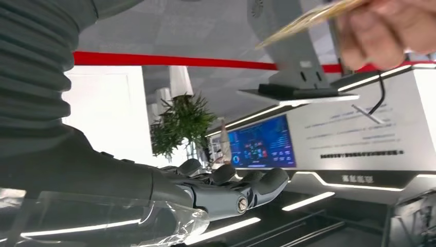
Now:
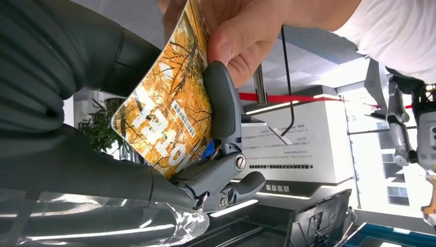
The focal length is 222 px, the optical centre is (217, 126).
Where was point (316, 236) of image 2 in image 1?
[425, 235]
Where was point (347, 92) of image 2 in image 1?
out of view
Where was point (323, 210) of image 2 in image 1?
[432, 204]
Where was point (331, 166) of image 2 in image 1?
[430, 150]
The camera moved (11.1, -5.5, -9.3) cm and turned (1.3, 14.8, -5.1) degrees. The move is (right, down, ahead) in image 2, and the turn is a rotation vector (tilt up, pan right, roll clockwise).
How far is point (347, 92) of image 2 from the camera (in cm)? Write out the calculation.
Match in image 1: out of view, so can't triangulate
Estimated depth ≈ 469.1 cm
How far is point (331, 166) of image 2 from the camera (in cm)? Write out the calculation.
Match in image 1: (430, 150)
Lens distortion: small
Corrected for the turn = (430, 150) rotated by (-1.3, -14.8, 5.1) degrees = (338, 164)
Parallax in x = 338 − 331 = 7 px, too small to triangulate
Estimated depth ≈ 391.4 cm
